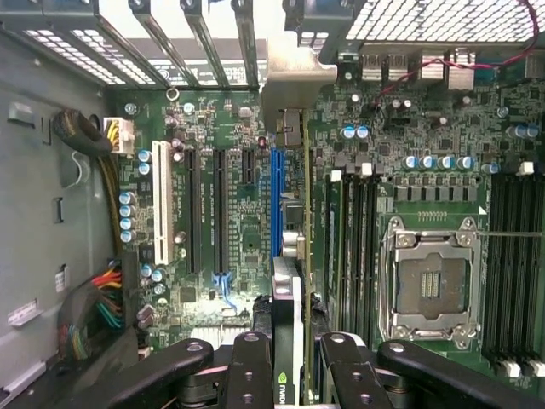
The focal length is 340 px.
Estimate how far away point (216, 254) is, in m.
0.246
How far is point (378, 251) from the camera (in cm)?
24.8
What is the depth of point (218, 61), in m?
0.188
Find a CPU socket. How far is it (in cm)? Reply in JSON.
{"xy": [428, 267], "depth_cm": 24.9}
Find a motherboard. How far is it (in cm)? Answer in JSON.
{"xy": [427, 182], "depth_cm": 24.6}
